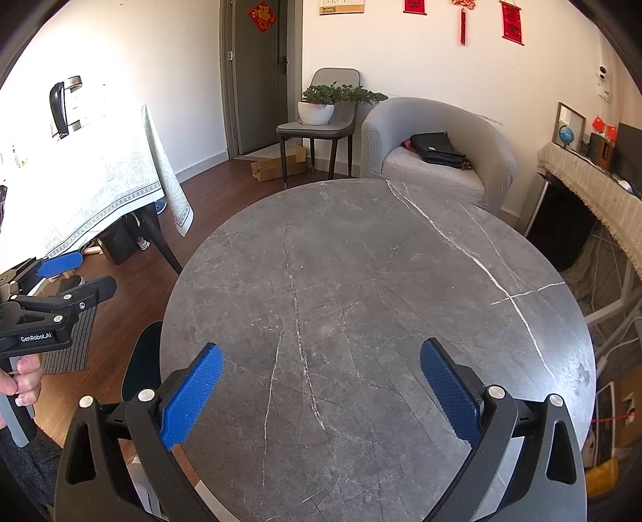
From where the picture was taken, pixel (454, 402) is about 7.1 centimeters away.
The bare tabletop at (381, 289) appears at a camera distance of 21.5 centimeters.
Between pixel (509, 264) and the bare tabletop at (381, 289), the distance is 18.9 centimeters.
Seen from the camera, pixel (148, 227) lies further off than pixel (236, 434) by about 54.2 centimeters.
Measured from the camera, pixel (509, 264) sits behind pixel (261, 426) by 11.7 centimeters.
